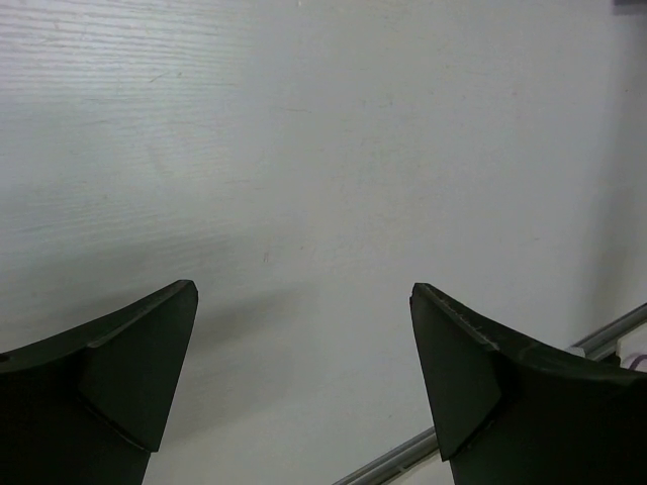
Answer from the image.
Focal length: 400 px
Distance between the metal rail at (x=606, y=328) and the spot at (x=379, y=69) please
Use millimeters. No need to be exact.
Approximately 497 mm.
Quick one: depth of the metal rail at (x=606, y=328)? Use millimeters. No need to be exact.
Approximately 532 mm.
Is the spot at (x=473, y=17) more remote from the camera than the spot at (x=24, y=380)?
Yes.
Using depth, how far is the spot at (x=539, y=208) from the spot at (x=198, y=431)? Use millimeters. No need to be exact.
Approximately 364 mm.
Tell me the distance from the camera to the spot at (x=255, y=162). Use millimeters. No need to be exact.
Approximately 233 mm.
